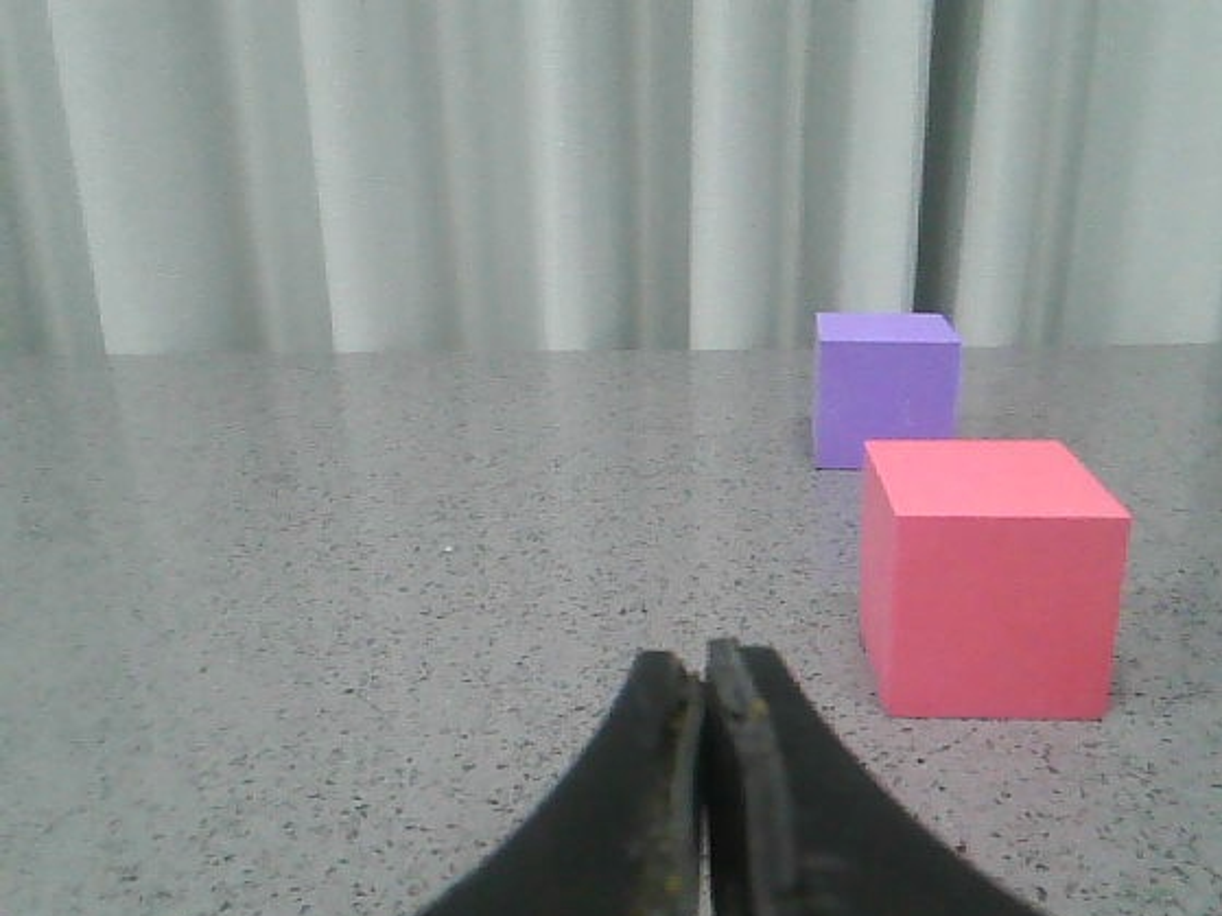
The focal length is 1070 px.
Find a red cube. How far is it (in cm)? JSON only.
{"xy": [993, 541], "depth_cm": 27.7}
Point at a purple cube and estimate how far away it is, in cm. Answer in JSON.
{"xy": [886, 366], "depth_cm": 46.6}
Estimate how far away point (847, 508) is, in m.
0.44
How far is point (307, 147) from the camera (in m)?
0.67
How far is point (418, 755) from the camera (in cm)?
28.0
